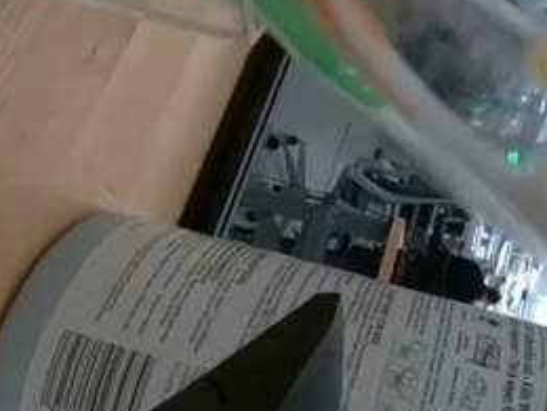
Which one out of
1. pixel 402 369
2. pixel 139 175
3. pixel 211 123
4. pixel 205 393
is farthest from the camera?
pixel 211 123

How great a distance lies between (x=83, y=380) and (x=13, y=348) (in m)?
0.025

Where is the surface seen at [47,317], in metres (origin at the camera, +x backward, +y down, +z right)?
(-0.229, 0.035, -0.070)

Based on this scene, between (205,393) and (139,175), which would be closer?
(205,393)

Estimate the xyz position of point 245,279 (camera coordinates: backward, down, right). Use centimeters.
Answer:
(-23.6, 2.5, -0.9)

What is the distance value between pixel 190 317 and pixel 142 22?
11.8cm

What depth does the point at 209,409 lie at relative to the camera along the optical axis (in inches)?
2.70

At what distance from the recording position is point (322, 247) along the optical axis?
2.816 metres

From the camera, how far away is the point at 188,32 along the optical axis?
31.0 cm

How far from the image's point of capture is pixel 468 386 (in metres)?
0.204

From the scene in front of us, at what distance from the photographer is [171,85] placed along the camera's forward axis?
12.15 inches

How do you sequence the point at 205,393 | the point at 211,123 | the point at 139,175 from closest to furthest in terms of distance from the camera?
1. the point at 205,393
2. the point at 139,175
3. the point at 211,123

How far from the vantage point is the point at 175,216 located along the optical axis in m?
0.352

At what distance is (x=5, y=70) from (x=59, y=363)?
0.089 metres

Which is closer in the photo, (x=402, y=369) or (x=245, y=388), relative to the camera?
(x=245, y=388)

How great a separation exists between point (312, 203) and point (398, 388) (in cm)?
272.9

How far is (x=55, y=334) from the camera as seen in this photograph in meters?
0.226

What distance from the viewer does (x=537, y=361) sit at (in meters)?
0.210

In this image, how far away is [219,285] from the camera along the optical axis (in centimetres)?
23.3

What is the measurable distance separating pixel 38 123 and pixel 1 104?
2.0 centimetres

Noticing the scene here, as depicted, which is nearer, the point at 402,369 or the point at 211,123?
the point at 402,369

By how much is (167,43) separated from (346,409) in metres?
0.172

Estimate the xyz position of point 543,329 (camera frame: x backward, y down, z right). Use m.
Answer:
(-0.229, 0.044, 0.096)
